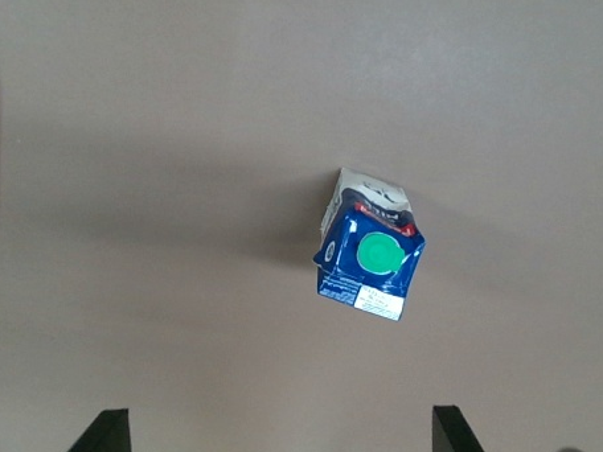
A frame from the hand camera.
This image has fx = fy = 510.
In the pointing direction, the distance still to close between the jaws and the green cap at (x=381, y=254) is 24 centimetres.
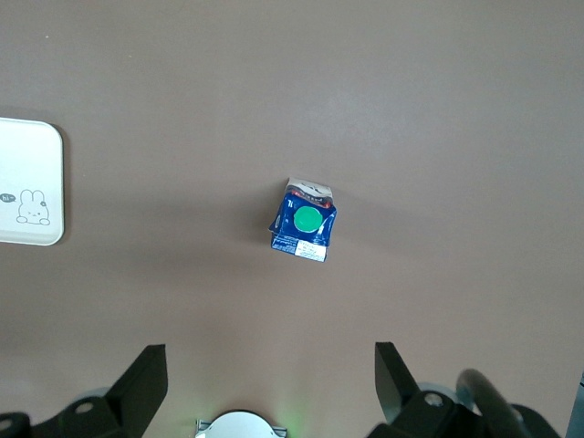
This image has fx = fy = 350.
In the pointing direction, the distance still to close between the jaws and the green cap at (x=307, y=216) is 28 centimetres.
